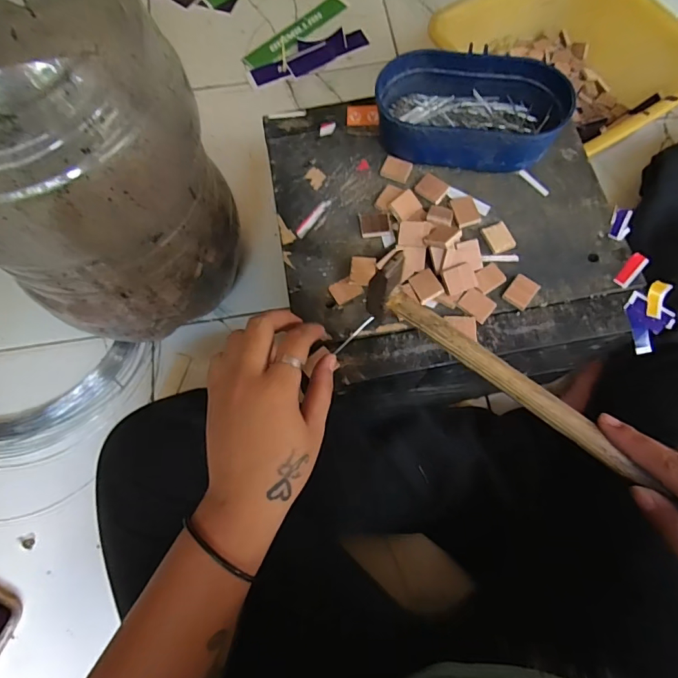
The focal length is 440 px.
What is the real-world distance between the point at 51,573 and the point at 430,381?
45.8 centimetres

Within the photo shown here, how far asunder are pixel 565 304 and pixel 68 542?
563 millimetres

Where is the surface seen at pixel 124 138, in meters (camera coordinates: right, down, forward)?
(-0.148, -0.138, 0.305)

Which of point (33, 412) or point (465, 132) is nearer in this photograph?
point (465, 132)

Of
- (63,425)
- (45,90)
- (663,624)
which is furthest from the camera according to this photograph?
(63,425)

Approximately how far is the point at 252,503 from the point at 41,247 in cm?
25.0

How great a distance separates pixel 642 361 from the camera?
413 mm

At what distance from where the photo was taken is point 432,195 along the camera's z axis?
369 mm

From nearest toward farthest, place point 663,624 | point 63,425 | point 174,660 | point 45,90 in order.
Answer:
point 174,660
point 45,90
point 663,624
point 63,425

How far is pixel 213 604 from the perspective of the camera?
0.248 m

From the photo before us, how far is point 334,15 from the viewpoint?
2.420ft

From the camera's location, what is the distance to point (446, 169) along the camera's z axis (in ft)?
1.264

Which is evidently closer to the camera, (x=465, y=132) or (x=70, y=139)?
(x=70, y=139)

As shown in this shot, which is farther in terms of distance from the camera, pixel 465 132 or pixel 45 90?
pixel 465 132

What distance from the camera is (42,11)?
403 millimetres

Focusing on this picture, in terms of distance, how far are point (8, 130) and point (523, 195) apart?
372mm

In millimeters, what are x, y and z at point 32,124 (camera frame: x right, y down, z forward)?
(-187, -131, 271)

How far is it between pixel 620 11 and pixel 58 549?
960 millimetres

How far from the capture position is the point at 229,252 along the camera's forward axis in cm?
50.5

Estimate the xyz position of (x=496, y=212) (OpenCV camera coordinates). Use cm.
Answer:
(13.4, -10.7, 36.7)

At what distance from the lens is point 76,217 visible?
0.316m

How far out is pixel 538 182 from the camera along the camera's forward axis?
1.228ft

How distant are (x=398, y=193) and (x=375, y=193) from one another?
24 mm
